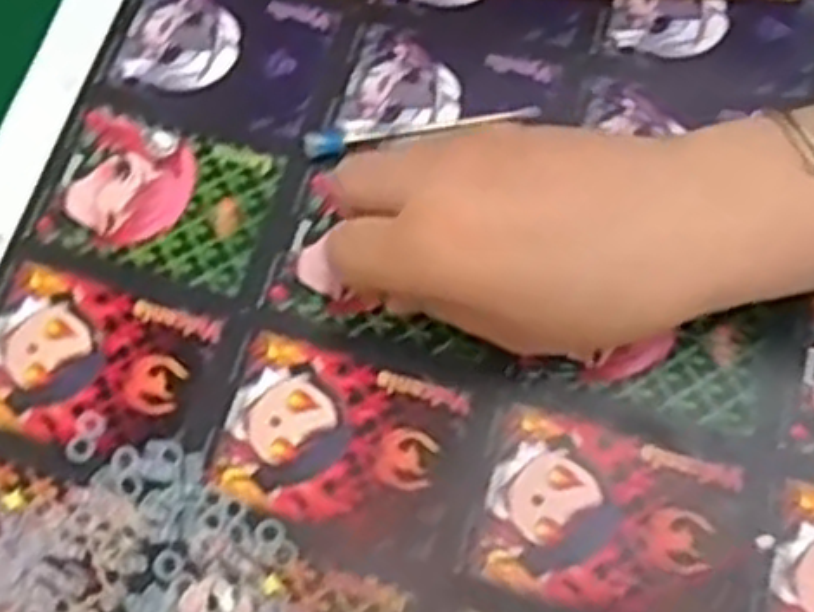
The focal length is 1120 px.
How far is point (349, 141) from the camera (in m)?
0.42
